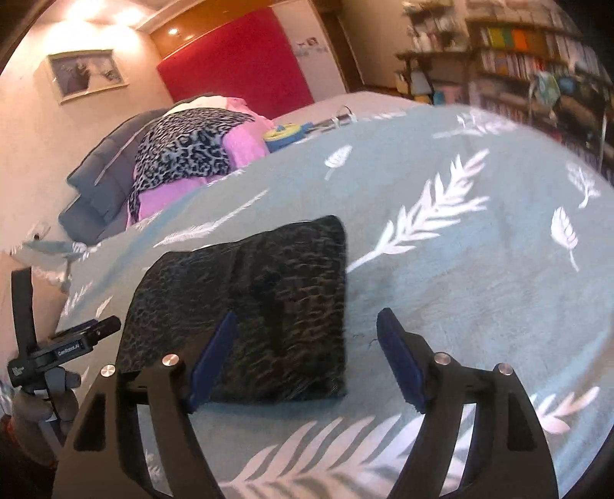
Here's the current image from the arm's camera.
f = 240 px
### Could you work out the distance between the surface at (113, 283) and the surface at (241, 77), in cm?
About 309.8 cm

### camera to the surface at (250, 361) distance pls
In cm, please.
About 15.9 cm

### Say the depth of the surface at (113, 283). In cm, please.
About 44.5 cm

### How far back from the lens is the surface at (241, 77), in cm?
About 241.0 cm

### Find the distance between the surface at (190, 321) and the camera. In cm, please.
About 23.1 cm

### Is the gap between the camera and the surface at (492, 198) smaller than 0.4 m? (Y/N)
Y

